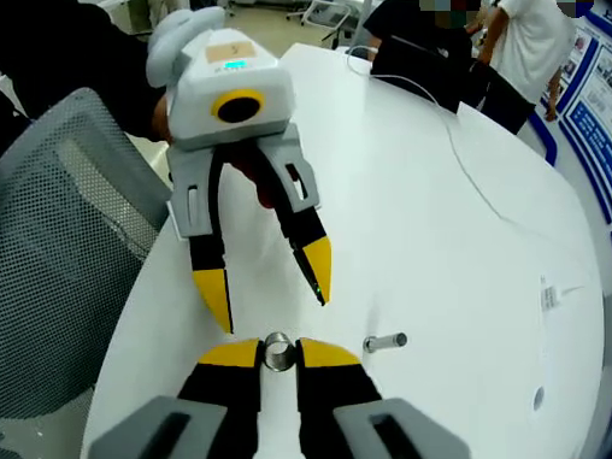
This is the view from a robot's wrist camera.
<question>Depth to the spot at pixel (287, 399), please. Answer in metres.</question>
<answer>About 0.186 m.</answer>
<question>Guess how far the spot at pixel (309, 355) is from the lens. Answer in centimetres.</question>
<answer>That's 9.4 cm.</answer>
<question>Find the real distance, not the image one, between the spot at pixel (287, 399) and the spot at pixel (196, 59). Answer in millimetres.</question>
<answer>Looks like 255 mm.</answer>
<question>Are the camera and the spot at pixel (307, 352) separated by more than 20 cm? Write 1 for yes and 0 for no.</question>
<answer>0</answer>
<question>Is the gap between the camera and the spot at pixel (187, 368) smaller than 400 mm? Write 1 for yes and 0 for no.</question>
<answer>1</answer>
